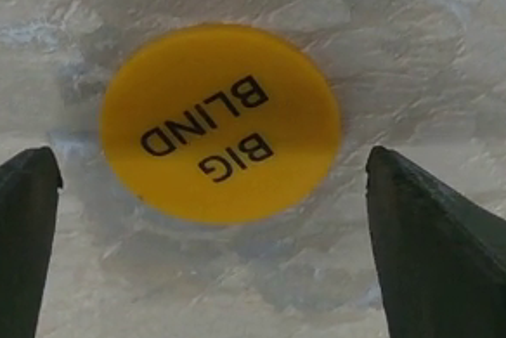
How far should the jaws open to grab the orange button?
Around 4.8 cm
How much distance separates the camera from the orange button?
Around 15.0 cm
